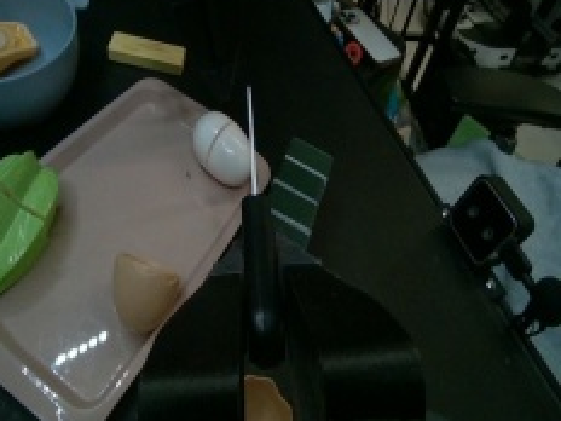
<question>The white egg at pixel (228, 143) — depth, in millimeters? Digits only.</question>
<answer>346</answer>
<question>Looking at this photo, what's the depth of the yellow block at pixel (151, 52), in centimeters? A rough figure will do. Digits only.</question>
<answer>45</answer>
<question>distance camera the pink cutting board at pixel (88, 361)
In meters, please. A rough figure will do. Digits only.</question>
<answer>0.26</answer>
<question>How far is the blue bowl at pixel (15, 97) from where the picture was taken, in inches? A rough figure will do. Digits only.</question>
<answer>13</answer>
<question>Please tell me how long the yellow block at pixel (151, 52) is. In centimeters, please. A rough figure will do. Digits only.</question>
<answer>9</answer>
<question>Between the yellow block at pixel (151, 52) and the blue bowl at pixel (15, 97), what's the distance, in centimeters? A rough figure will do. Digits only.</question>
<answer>16</answer>
